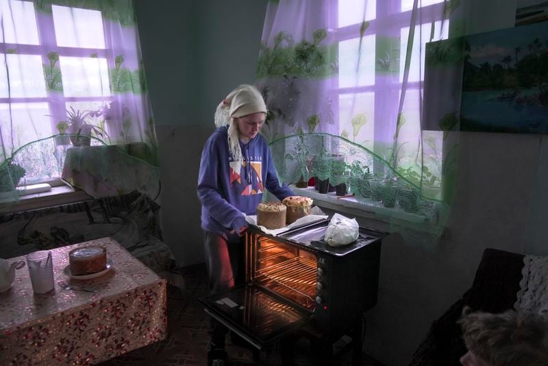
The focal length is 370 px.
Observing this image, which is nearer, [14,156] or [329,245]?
[329,245]

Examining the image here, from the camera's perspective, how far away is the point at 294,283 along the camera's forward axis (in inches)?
83.1

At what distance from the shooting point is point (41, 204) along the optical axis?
3.07 meters

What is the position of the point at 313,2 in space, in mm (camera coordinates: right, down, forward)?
(242, -1108, 2291)

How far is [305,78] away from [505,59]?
1095mm

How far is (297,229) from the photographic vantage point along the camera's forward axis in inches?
79.4

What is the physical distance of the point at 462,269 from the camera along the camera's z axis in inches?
78.4

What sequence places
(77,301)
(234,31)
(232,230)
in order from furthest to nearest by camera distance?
(234,31), (232,230), (77,301)

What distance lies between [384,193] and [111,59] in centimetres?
252

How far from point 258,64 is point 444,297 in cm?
189

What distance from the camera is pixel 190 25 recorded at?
379 centimetres

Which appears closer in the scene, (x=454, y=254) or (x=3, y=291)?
(x=3, y=291)

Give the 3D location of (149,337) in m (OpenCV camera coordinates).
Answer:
(-0.53, 0.65, 1.58)

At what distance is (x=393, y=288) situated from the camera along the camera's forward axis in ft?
7.68

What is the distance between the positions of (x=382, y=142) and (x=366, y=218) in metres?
0.55

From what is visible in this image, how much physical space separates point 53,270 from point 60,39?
2140mm

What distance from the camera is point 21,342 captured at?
1.29 meters

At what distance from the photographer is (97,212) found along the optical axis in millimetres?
3240

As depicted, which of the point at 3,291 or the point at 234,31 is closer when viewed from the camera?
the point at 3,291

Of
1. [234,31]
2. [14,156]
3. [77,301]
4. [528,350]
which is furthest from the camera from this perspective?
[234,31]

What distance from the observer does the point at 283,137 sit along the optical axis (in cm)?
255

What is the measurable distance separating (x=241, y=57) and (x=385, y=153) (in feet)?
5.93

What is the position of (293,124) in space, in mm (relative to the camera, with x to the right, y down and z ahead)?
(130, -391, 2488)
